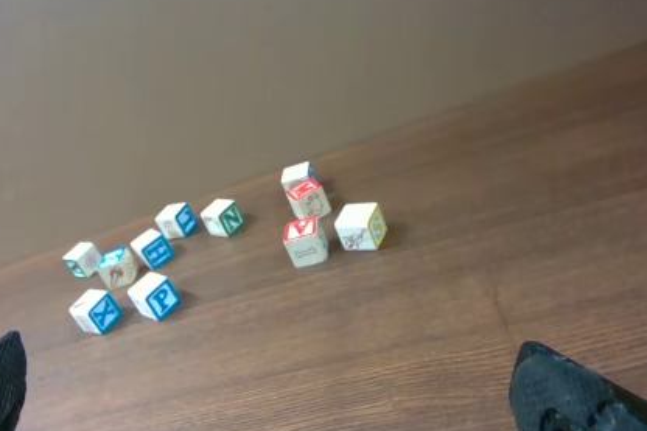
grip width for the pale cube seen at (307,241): 35 millimeters
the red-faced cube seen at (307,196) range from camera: 490 millimeters
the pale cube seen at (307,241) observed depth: 429 millimeters
